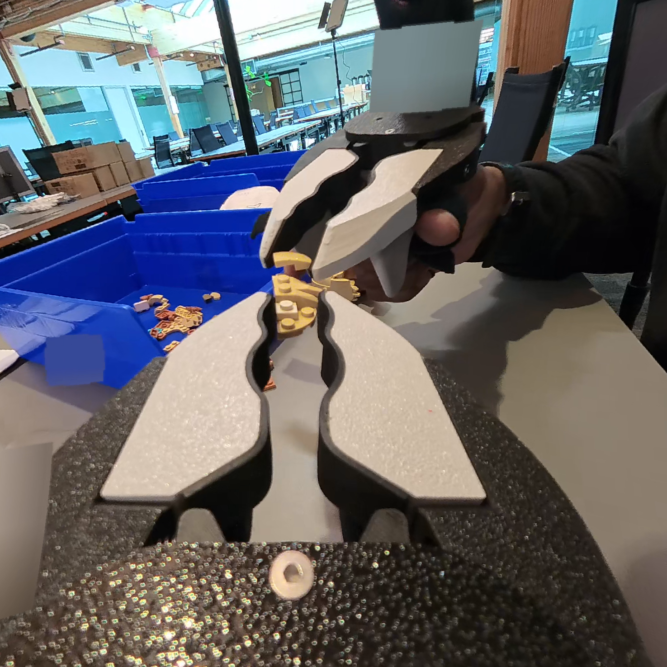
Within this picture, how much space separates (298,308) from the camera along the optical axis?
13.8 centimetres

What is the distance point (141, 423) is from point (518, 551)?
0.070 meters

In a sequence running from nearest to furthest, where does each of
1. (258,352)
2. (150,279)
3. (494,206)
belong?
(258,352) → (494,206) → (150,279)

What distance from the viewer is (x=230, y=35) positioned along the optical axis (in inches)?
47.11

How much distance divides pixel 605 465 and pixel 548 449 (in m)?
0.025

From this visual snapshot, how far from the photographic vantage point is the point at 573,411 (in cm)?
24.5

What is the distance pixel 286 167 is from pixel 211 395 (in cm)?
74.5

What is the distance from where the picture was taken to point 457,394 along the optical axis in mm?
88

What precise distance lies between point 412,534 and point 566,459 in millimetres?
192

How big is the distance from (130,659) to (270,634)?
0.053 feet

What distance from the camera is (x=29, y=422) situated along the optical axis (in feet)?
0.935

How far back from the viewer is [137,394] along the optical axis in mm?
78

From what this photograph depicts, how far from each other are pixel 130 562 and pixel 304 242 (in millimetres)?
172

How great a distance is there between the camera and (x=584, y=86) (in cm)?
425.3

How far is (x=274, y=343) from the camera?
1.141 ft

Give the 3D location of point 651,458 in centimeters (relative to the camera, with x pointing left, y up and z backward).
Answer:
(-16.6, -6.5, -21.4)

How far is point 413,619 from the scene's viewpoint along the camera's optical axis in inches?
1.86

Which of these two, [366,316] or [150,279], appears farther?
[150,279]

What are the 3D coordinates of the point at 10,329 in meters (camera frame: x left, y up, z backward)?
(0.321, 0.005, -0.326)

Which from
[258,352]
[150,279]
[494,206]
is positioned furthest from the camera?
[150,279]

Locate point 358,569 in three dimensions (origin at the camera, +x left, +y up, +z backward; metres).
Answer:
(-0.003, -0.032, -0.051)
